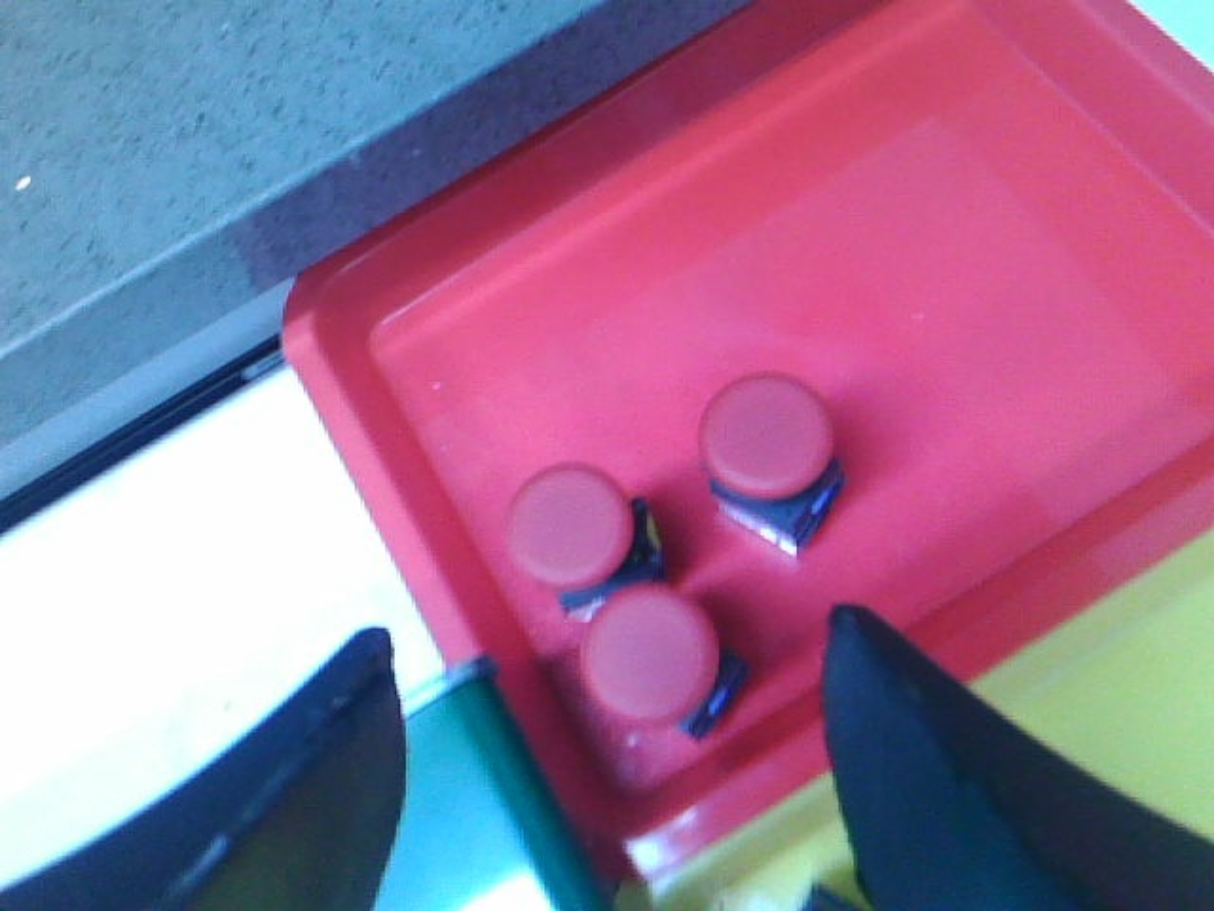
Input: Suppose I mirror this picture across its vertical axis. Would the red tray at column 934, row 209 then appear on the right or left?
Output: left
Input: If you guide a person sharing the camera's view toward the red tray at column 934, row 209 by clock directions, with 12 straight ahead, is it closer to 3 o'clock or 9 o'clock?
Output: 3 o'clock
